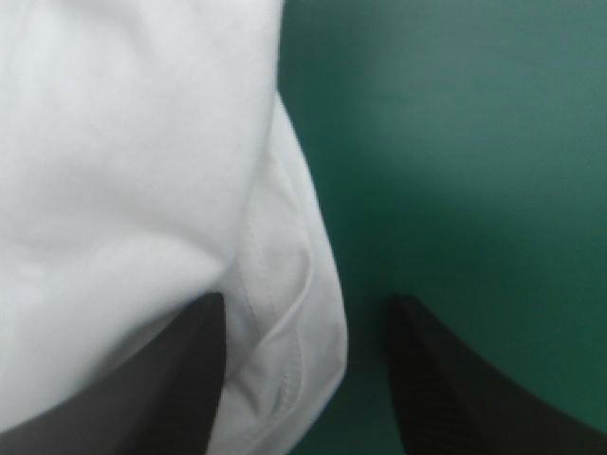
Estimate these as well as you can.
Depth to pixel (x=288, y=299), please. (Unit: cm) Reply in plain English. Its depth is about 11.6 centimeters.
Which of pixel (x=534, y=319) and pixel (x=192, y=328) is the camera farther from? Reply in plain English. The more distant is pixel (x=534, y=319).
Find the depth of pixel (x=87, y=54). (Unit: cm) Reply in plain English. Depth: 9.6 centimeters.
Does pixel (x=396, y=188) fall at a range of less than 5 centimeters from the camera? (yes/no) No
